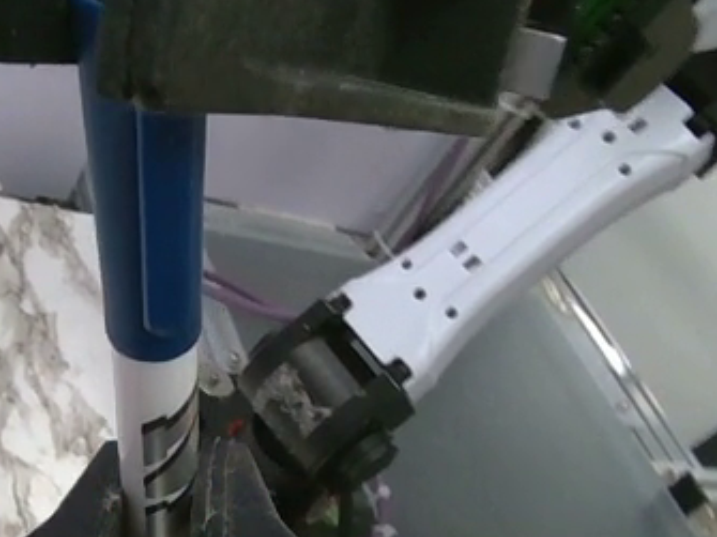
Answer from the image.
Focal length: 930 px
**How far off is the point at (283, 140) from whoever took this picture (cm)?**
78.9

**How far off is the point at (664, 431) from whoever took this picture (cm)?**
93.3

**How far off is the point at (148, 377) from whoever took this picture (cm)?**
10.2

**How far off is the point at (328, 251) from whoever took this picture (cm)?**
84.1

**How far off is the point at (210, 137) from whoever took this picture (cm)?**
75.6

**How far off is the point at (561, 225) from whoever took this picture (cm)?**
47.7

